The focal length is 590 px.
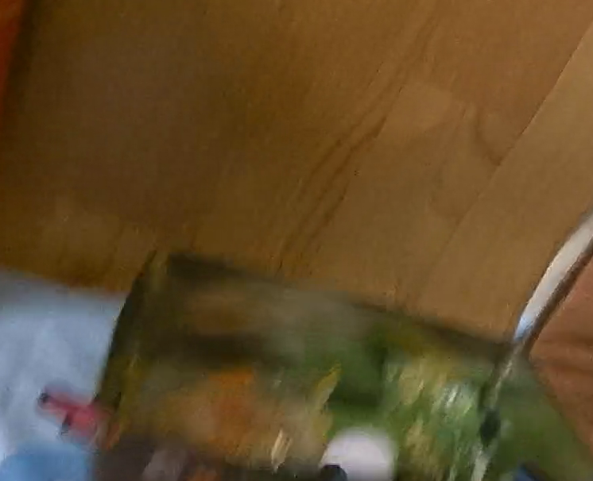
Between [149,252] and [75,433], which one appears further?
[149,252]

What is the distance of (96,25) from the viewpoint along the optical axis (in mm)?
321

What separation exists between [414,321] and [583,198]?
19.4 centimetres

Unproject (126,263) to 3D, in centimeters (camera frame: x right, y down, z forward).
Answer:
(-11.5, 1.2, 38.9)

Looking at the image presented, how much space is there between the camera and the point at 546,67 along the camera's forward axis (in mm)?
342

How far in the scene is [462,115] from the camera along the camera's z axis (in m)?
0.360

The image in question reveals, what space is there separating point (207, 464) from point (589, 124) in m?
0.329

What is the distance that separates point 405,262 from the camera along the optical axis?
42.3 centimetres

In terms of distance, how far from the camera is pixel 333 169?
1.247 ft

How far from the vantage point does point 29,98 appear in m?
0.336

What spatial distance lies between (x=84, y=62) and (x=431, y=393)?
27.5 cm

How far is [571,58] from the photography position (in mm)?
336

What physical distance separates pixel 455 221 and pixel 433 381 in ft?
0.481

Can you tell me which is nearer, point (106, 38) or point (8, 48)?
point (8, 48)

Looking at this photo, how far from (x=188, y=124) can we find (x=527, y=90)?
21.0cm

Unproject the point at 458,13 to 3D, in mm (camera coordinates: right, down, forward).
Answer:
(88, -138, 326)

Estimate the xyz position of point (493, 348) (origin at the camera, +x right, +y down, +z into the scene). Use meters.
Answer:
(0.104, 0.056, 0.299)

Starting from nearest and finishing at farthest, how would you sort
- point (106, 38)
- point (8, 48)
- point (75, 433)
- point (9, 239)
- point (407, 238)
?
point (75, 433), point (8, 48), point (106, 38), point (9, 239), point (407, 238)

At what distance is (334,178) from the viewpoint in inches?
15.11

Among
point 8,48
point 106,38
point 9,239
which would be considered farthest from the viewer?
point 9,239

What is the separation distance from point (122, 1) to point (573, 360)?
0.438 meters

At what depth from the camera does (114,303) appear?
353mm
